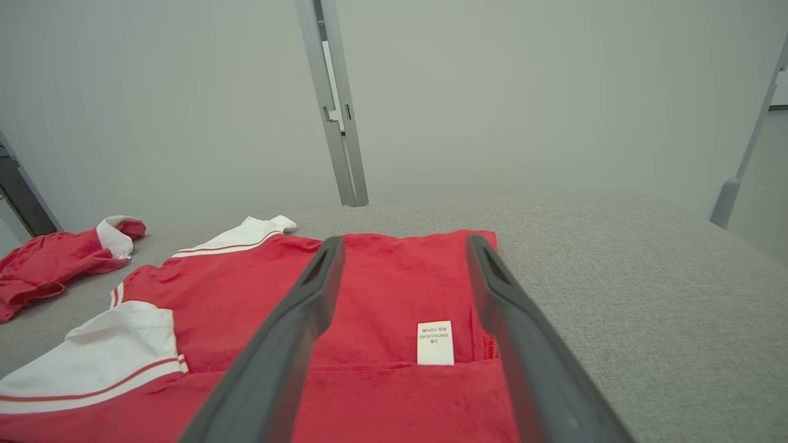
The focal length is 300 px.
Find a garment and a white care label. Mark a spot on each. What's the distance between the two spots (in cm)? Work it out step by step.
Garment: pixel (61, 254), depth ≈ 39.7 cm
White care label: pixel (436, 342), depth ≈ 22.2 cm
Gap across the image ≈ 49.1 cm
Depth gap = 39.7 - 22.2 = 17.5 cm
Distance = sqrt(gap across the image^2 + depth gap^2) = sqrt(49.1^2 + 17.5^2) = 52.1 cm
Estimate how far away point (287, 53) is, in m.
0.681
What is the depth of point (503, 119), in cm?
70.4
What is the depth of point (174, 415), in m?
0.207
